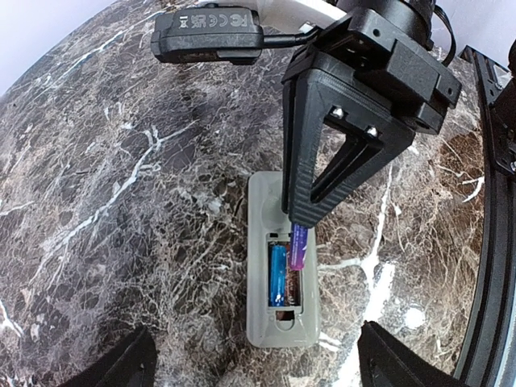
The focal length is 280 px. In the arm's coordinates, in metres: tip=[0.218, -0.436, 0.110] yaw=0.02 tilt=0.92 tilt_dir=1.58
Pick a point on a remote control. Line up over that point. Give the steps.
Remote control: at (284, 318)
Going straight down, the gripper lands at: (256, 338)
Error right in the picture ≈ 0.017 m
Error up in the picture ≈ 0.012 m
Picture right, in the arm's axes = (cos(yaw), sin(yaw)) = (cos(0.02), sin(0.02)) = (1.000, 0.020)
Picture up, in the arm's axes = (-sin(yaw), cos(yaw)) = (-0.020, 1.000)
Move = error right · picture right + error up · picture up = 0.017 · (1.000, 0.020) + 0.012 · (-0.020, 1.000) = (0.017, 0.012) m
Target = tip + move = (0.218, -0.436) + (0.017, 0.012) = (0.235, -0.424) m
Distance to move = √(0.017² + 0.012²) = 0.021 m
Lined up already (within 0.02 m)? 0.021 ≥ 0.02, so no
